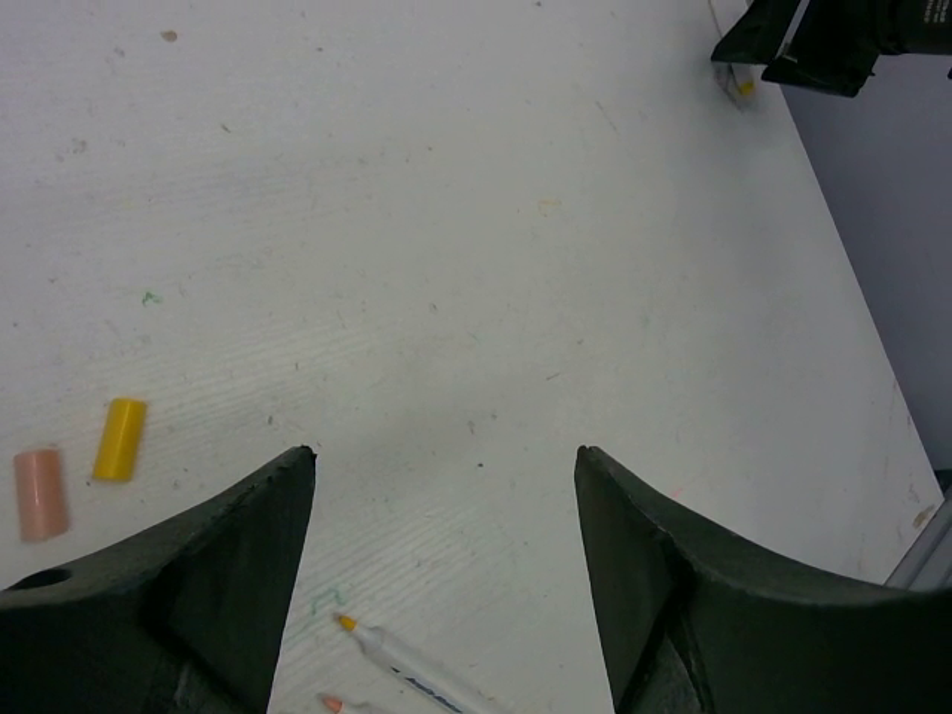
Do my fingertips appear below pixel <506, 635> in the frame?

no

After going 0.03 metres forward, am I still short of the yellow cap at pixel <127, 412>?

yes

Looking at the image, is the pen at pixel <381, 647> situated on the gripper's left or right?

left

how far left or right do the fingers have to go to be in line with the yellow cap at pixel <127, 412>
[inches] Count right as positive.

-5.0

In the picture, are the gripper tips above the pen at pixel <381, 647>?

yes

